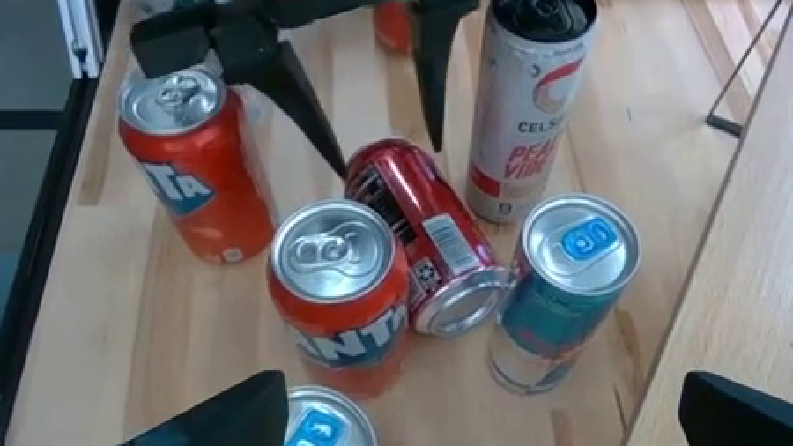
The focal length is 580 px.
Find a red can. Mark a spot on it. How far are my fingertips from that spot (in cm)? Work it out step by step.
Where the fingertips would meet: at (500, 401), depth ≈ 10.9 cm
Red can: at (184, 133), depth ≈ 28.2 cm
Ahead = object depth - fingertip depth = 28.2 - 10.9 = 17.3 cm
Right of the fingertips ≈ -13.9 cm
Down from the fingertips ≈ -10.3 cm
Distance = √(ahead² + right² + down²) = √(17.3² + (-13.9)² + (-10.3)²) = 24.5 cm
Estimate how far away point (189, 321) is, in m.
0.366
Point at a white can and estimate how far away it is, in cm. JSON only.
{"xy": [540, 32], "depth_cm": 27.6}
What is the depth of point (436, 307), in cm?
32.0
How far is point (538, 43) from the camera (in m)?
0.273
